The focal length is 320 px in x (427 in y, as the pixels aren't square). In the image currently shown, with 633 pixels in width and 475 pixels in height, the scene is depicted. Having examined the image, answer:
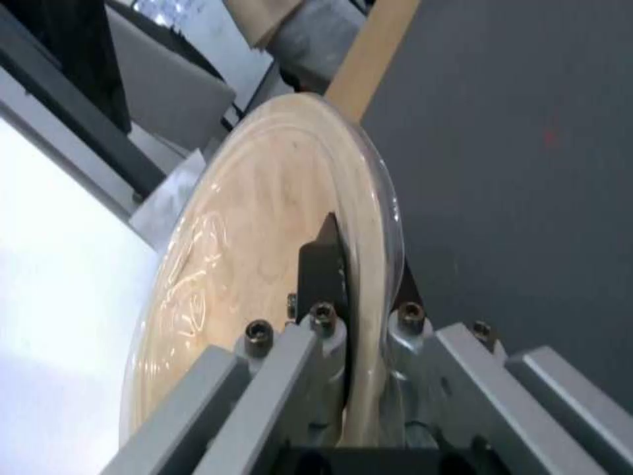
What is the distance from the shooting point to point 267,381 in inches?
2.95

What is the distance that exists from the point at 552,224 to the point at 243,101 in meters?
2.695

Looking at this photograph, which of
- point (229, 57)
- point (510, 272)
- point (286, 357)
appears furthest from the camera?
point (229, 57)

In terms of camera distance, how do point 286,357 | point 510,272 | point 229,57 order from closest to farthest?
point 286,357
point 510,272
point 229,57

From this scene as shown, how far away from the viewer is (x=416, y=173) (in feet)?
0.881

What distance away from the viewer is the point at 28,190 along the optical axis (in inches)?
20.11

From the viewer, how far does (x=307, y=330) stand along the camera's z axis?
3.52 inches

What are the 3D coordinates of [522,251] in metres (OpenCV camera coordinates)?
(0.106, 0.006, 0.161)

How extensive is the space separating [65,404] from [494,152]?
0.686m

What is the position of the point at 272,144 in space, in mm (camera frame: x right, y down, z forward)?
(-23, -36, 171)

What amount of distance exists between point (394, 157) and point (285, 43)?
3.183ft

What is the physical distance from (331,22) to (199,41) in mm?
1723

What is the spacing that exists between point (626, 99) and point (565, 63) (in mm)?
52

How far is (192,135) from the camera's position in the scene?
187.9cm

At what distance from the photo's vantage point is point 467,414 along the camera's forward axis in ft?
0.250

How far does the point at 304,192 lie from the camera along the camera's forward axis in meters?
0.160

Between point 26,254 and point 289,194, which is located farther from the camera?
point 26,254

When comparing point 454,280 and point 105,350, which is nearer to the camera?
point 454,280

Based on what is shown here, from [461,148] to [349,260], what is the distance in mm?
161

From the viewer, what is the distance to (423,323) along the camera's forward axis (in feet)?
0.323

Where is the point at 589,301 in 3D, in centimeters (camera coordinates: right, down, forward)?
(11.2, 2.0, 12.9)

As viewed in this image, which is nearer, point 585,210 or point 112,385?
point 585,210

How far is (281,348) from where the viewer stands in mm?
84
